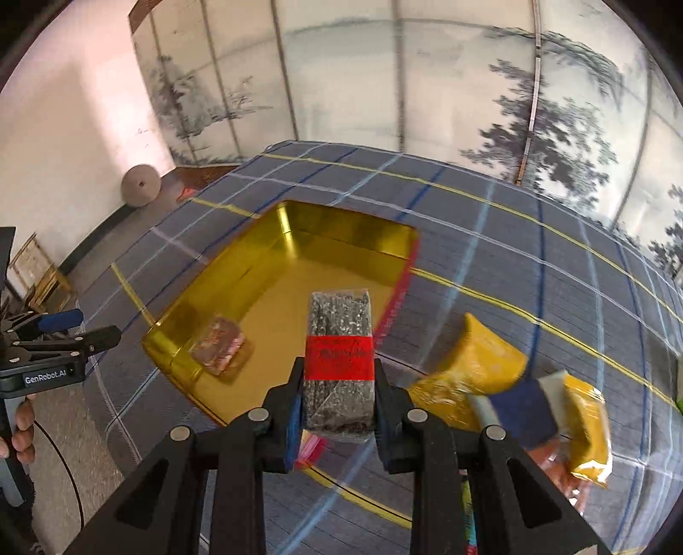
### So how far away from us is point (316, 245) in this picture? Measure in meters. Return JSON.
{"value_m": 0.315}

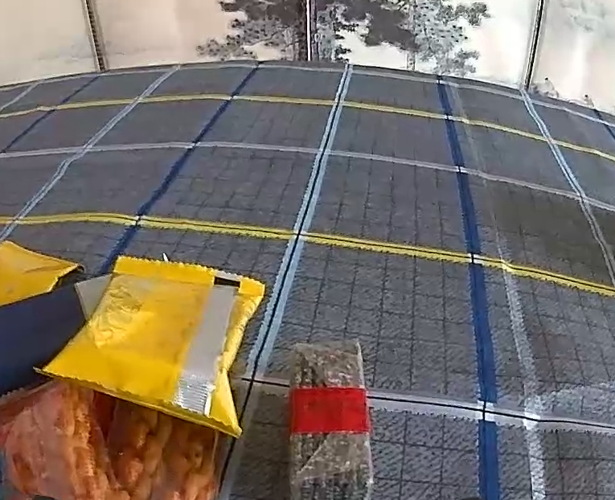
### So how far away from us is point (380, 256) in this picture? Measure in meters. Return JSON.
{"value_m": 0.281}

